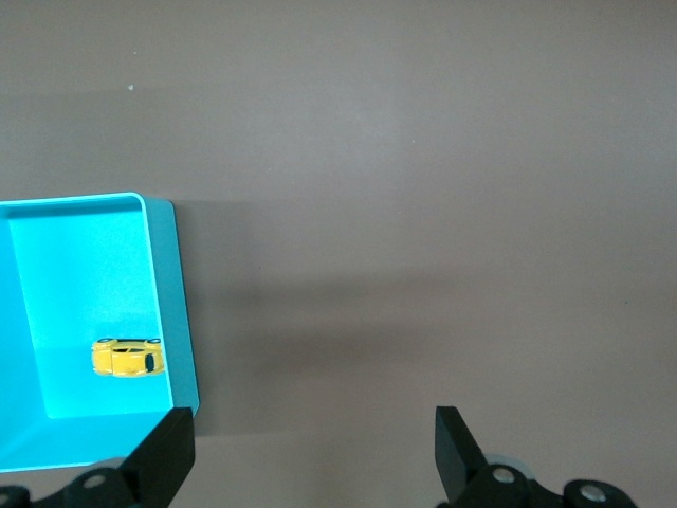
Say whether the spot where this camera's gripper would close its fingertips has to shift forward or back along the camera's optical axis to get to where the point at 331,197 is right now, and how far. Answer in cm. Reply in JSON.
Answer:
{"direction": "forward", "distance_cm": 37.9}

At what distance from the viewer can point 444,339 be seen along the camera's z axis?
1.891ft

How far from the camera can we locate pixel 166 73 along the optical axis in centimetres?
51.6

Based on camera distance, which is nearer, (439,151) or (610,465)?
(439,151)

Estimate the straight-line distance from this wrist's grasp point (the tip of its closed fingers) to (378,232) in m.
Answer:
0.40

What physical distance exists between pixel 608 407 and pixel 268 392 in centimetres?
49.8

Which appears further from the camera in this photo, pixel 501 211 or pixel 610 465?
pixel 610 465

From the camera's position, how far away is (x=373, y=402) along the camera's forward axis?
1.938 ft

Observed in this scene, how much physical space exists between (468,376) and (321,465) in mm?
254

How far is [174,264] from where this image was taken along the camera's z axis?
20.33 inches

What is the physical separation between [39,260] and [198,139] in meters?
0.28

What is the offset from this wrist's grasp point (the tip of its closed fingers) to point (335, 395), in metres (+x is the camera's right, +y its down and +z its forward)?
(0.002, 0.134, 0.424)

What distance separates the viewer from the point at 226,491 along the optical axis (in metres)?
0.61

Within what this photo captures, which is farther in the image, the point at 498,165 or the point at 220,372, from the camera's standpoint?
the point at 220,372

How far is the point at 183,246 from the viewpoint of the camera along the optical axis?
1.809 feet

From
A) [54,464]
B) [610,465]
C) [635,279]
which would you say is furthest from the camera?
[610,465]

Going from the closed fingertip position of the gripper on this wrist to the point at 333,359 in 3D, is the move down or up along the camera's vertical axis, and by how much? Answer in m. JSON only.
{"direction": "down", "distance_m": 0.080}

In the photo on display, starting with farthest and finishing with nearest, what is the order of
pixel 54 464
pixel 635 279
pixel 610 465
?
pixel 610 465 → pixel 635 279 → pixel 54 464

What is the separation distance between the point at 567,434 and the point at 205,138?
2.176ft

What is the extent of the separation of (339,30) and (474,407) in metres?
0.55

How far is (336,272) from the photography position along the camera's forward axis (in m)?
0.56

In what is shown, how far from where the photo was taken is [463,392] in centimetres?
58.9

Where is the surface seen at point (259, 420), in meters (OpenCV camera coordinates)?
(-0.119, 0.236, 0.594)

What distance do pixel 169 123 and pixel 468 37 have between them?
39.5 cm

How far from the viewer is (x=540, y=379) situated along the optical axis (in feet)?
1.93

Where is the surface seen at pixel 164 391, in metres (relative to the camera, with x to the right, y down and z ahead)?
(-0.255, 0.190, 0.586)

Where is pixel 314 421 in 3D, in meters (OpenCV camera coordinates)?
(-0.039, 0.237, 0.595)
